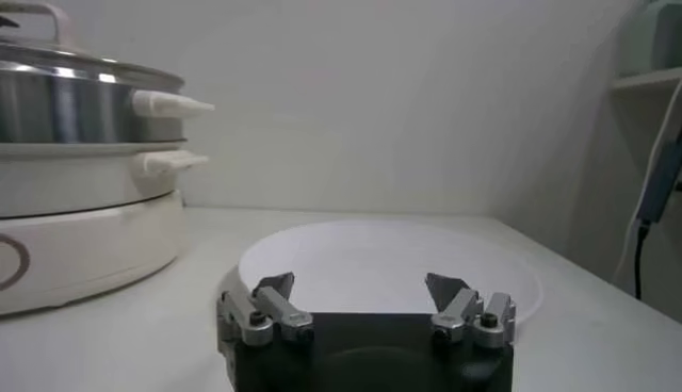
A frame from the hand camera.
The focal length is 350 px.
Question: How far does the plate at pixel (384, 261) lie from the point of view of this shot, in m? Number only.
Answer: 0.446

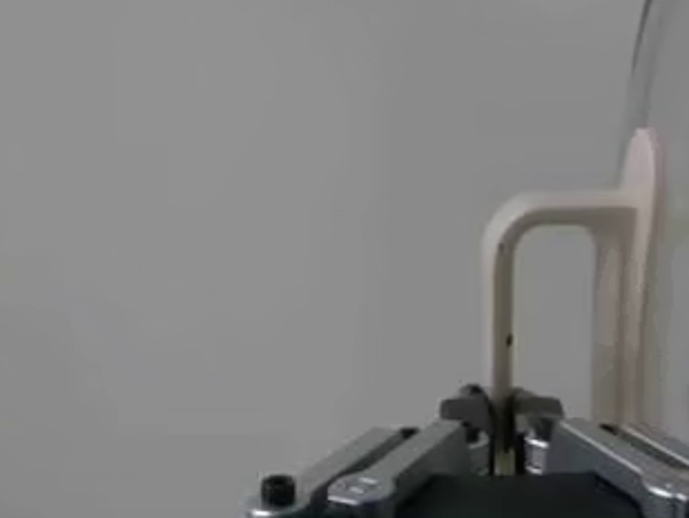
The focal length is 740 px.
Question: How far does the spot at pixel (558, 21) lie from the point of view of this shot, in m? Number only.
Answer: 0.509

